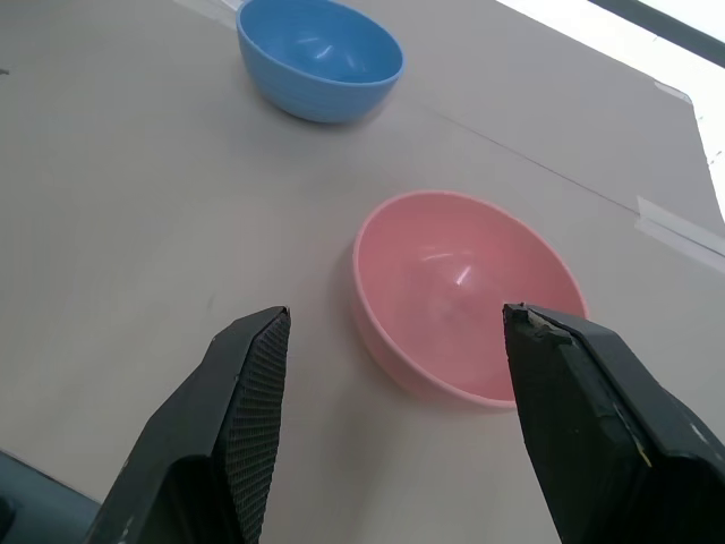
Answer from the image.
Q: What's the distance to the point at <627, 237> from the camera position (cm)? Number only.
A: 39.9
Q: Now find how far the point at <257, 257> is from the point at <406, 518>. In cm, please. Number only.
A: 15.9
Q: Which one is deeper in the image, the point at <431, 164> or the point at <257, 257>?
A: point at <431, 164>
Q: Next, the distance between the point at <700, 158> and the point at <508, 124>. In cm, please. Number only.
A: 29.1
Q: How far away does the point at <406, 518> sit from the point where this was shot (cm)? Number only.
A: 20.2
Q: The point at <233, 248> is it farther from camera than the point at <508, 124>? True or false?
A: False
